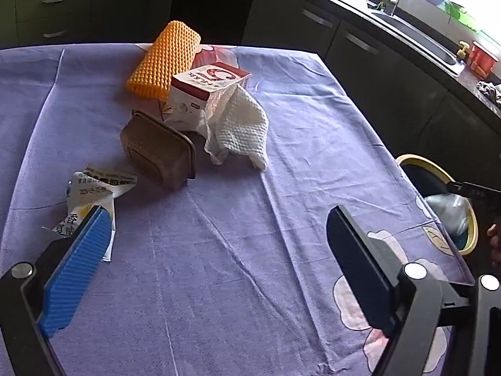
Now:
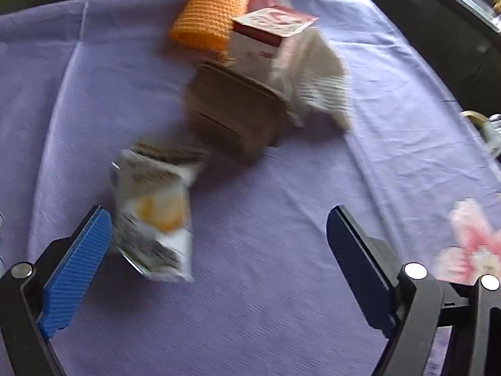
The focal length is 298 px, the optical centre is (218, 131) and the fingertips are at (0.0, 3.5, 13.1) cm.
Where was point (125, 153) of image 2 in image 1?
[78, 174]
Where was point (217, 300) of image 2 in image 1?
[134, 287]
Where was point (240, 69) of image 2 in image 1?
[175, 116]
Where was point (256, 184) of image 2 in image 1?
[175, 206]
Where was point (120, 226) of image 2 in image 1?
[66, 226]
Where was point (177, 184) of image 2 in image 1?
[109, 197]
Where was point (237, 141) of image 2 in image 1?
[158, 172]
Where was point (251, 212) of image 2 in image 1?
[168, 227]
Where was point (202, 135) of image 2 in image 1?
[137, 166]
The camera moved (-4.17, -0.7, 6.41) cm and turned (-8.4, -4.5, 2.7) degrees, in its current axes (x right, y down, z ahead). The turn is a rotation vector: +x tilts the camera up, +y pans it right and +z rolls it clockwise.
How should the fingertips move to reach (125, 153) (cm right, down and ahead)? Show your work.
Match in image 1: (78, 174)
Lens distortion: too large to triangulate
Estimated depth ≈ 17.4 cm
Right of the camera ≈ -5.6 cm
Down from the camera ≈ 1.3 cm
Offset = (right, down, depth) - fingertips = (-5.6, 1.3, 17.4) - (0.0, 3.5, 13.1) = (-5.6, -2.2, 4.3) cm
Would the fingertips close on that exact spot? no
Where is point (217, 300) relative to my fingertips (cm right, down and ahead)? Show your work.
Match in image 1: (134, 287)
Lens distortion: too large to triangulate
Estimated depth ≈ 14.9 cm
Right of the camera ≈ 0.0 cm
Down from the camera ≈ 9.5 cm
Offset = (right, down, depth) - fingertips = (0.0, 9.5, 14.9) - (0.0, 3.5, 13.1) = (0.0, 6.0, 1.8) cm
Would the fingertips close on that exact spot? no
